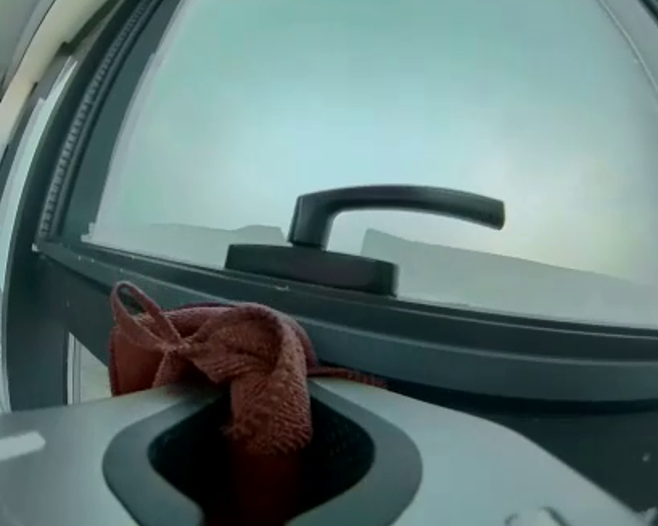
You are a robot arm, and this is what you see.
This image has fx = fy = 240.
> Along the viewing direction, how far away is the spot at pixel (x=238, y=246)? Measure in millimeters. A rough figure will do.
160
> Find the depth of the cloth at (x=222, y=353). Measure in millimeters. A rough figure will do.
74
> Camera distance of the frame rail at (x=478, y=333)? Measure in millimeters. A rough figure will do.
104
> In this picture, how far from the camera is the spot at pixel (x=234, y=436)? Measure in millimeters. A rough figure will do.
68
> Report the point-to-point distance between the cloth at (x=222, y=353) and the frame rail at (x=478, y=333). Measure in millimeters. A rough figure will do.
107
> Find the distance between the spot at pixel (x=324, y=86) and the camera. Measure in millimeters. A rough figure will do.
206
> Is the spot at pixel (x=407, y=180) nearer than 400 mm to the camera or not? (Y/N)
Y
